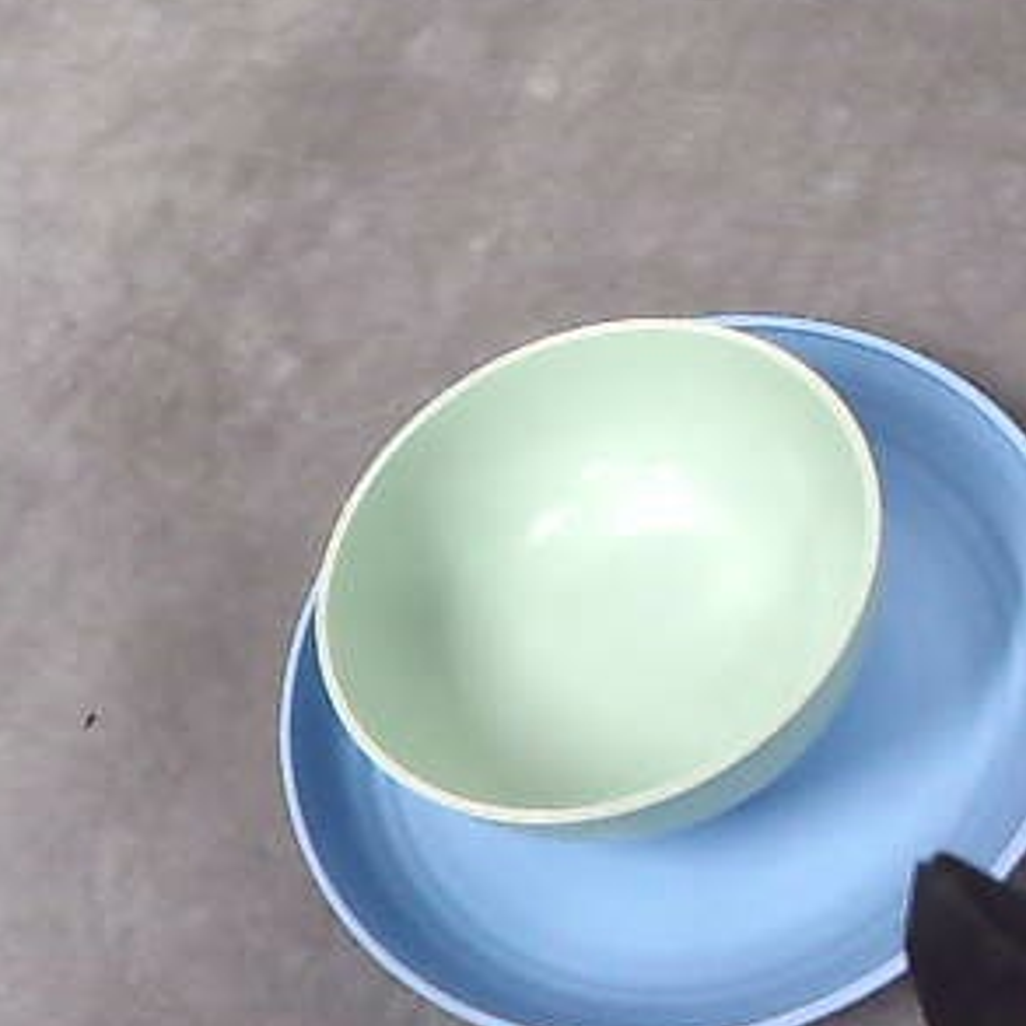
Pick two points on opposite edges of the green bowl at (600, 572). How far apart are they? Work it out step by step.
Real size ≈ 13.1 cm
Opposite edges: (323, 572), (873, 572)
Size in the image = 873 - 323 = 550 px
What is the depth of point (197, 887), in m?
0.435
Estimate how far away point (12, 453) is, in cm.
57.0
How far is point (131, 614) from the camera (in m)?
0.501
